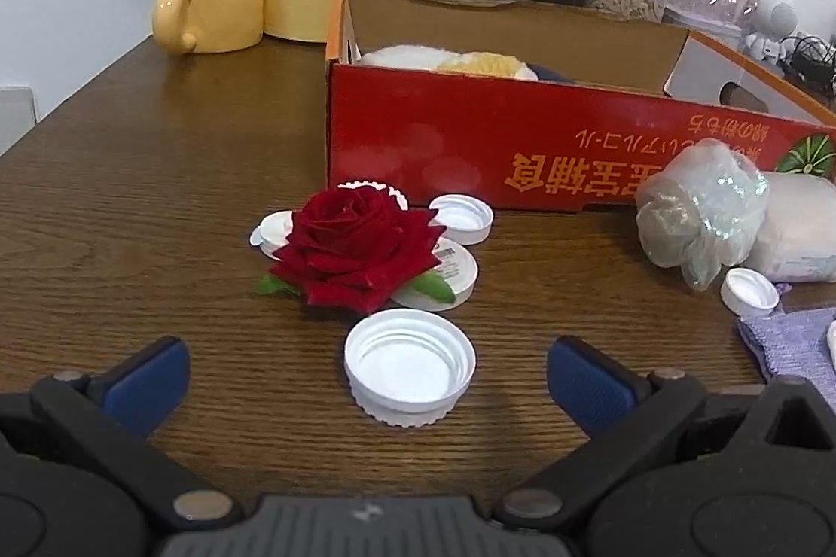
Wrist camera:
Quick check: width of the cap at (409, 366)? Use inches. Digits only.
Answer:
1.6
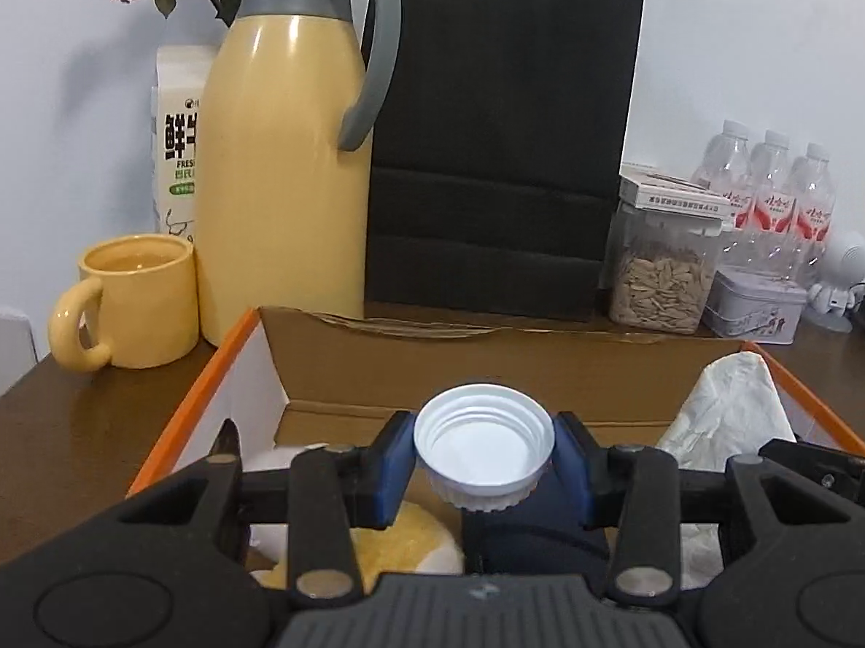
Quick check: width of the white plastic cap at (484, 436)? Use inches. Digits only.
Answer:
1.3
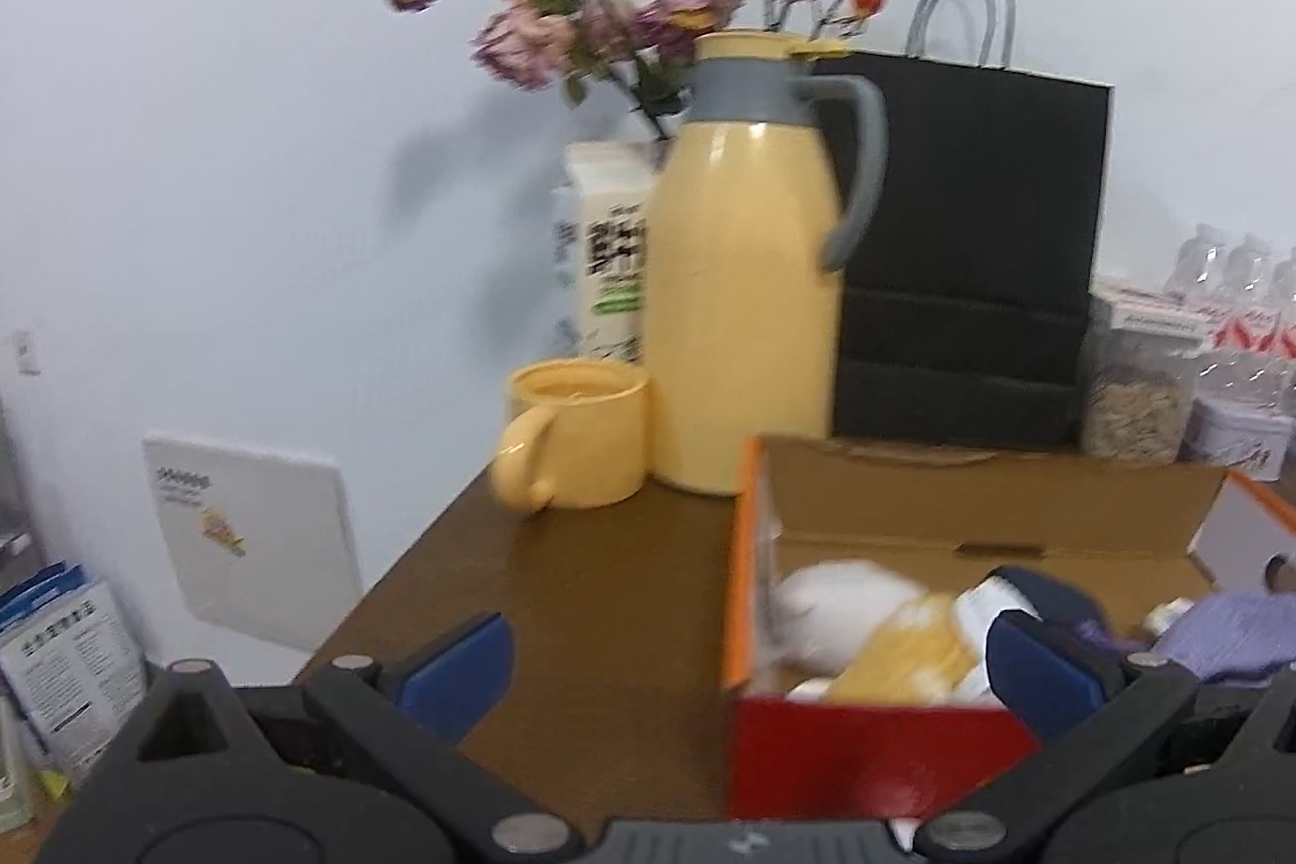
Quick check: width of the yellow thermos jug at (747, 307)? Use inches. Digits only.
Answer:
5.3
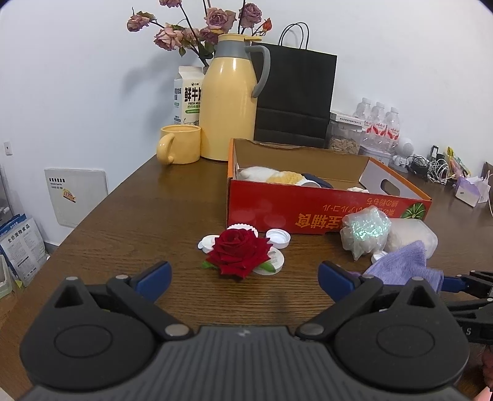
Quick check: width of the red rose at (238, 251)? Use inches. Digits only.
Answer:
2.0
